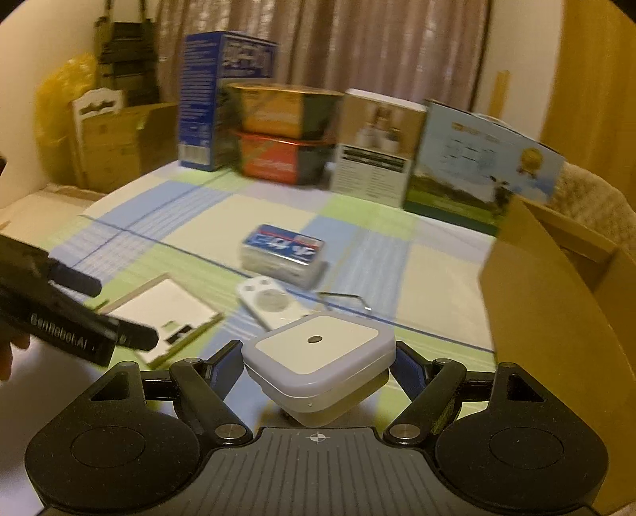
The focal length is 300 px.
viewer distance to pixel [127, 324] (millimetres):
158
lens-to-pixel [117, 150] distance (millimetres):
903
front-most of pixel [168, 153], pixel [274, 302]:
pixel [274, 302]
